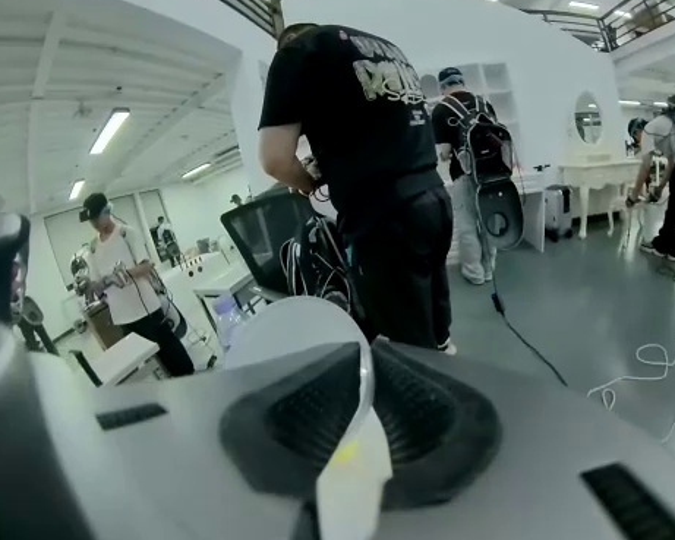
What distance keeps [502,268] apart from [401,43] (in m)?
2.45

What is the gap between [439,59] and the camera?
1.40 meters

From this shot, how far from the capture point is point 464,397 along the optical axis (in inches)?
2.33

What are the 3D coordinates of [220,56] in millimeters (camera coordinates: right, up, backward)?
(-1091, 1753, -1263)

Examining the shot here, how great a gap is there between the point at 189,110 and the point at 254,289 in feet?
9.71

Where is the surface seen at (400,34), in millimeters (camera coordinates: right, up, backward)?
(575, 2391, -1411)

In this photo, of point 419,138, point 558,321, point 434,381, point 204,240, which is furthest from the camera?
point 204,240

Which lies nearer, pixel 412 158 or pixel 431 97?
pixel 412 158

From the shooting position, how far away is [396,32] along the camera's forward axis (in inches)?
55.80

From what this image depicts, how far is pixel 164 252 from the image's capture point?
4.54 m

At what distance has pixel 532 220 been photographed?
158.3 centimetres

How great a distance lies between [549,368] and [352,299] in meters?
1.00

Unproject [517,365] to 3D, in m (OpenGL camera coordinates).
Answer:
(0.842, -0.500, -0.840)

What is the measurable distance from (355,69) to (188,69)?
2.61 meters

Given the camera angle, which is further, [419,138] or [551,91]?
[551,91]

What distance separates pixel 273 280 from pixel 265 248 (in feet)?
0.49

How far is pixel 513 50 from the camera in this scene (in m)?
1.08

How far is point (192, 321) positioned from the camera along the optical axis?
2.72 meters

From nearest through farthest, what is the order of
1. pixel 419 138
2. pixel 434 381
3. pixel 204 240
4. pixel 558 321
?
pixel 434 381 → pixel 419 138 → pixel 558 321 → pixel 204 240

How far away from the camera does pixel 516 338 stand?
0.97 meters

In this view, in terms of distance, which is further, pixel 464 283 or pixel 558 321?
pixel 464 283

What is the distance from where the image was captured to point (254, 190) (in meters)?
1.78

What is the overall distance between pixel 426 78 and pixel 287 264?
2.12 m
